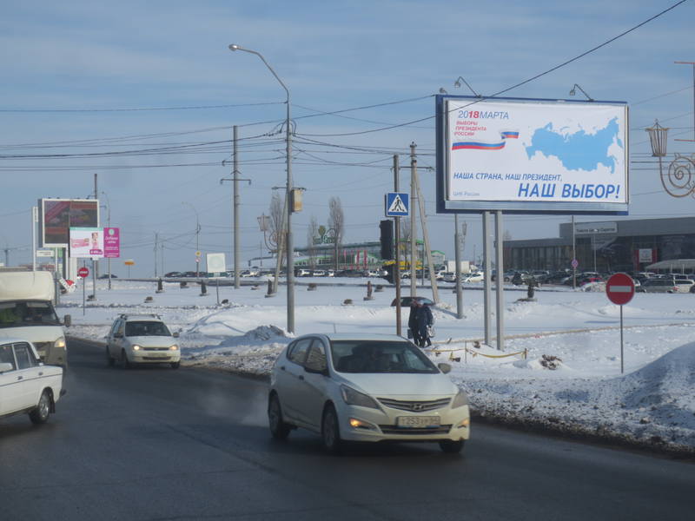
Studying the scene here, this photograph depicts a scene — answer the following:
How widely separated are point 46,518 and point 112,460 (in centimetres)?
305

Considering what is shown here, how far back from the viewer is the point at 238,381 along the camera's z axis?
22375mm

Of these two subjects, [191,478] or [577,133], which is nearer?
[191,478]

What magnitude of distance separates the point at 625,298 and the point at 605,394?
15.1 ft

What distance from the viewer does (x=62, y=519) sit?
24.0 feet

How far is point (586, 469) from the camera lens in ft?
32.7

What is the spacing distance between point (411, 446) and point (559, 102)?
1975 cm

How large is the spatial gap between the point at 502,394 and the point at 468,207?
12.1 meters

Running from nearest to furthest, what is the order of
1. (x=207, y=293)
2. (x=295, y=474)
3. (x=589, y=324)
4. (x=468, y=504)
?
(x=468, y=504), (x=295, y=474), (x=589, y=324), (x=207, y=293)

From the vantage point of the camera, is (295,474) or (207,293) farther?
(207,293)

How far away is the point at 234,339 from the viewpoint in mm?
33938

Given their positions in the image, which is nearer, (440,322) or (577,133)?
(577,133)

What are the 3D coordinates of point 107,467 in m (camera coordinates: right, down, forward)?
(-2.74, 2.36, 9.91)

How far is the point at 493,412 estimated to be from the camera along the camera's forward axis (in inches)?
593

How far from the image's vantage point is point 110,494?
27.5ft

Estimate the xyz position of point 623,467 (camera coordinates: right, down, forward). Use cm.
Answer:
(319, 240, 1006)

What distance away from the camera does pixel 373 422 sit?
1017cm

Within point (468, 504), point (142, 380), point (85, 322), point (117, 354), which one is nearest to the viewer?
point (468, 504)

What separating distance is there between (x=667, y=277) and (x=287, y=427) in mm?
65859

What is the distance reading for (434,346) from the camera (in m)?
28.7

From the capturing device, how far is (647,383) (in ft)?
48.0

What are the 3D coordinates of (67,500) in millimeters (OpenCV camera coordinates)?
(-2614, 2241, 8117)

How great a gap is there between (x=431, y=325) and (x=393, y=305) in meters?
23.4
